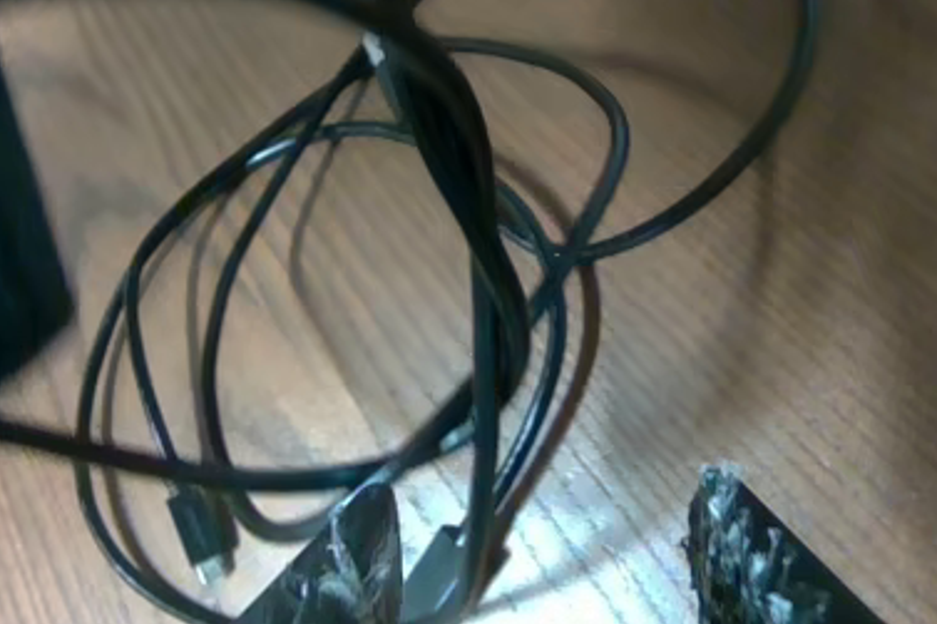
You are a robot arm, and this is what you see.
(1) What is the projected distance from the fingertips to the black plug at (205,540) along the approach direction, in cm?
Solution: 11.0 cm.
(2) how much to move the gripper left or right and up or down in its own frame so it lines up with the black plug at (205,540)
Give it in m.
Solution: 0.096 m to the left and 0.099 m down.
